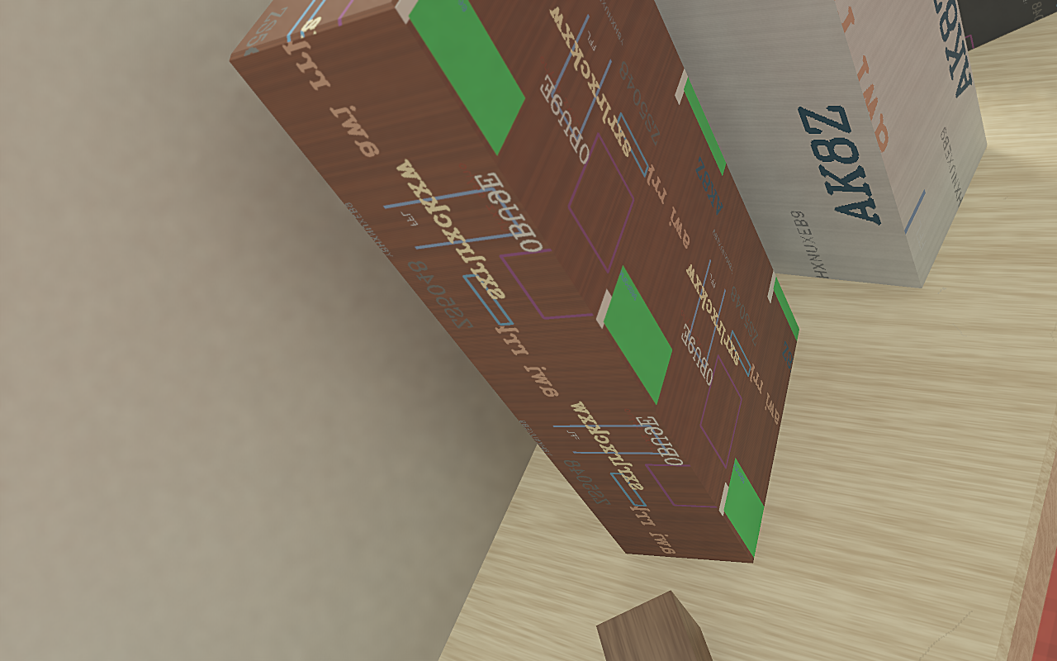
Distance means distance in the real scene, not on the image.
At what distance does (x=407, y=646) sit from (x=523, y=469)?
73 mm

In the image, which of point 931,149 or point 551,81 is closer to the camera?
point 551,81

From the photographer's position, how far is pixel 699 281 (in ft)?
0.813

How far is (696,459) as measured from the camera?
23.9cm

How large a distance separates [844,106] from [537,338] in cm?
11.3

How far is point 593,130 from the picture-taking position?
20.5cm

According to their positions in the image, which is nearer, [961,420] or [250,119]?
[250,119]

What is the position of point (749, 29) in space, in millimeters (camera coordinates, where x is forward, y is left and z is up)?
(256, -58, 80)

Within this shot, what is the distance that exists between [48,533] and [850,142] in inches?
8.74

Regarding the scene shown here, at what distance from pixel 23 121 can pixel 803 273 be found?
0.777 feet

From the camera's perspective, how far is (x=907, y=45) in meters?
0.269

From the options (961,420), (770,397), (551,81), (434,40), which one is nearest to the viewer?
(434,40)

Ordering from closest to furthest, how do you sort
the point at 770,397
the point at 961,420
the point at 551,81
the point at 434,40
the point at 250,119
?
the point at 434,40
the point at 551,81
the point at 250,119
the point at 961,420
the point at 770,397

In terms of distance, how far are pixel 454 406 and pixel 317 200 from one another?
8.1 centimetres

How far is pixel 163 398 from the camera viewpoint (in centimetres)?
22.0

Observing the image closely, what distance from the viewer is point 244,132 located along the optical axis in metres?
0.237

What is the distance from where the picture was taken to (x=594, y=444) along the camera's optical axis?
24.3cm

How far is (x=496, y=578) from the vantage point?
30.7cm

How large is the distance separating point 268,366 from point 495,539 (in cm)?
10.9

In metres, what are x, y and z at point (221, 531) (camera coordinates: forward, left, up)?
(0.233, 0.074, -0.049)

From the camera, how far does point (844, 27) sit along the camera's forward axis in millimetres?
240

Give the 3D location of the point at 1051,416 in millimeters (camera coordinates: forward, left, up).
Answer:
(255, -138, -23)
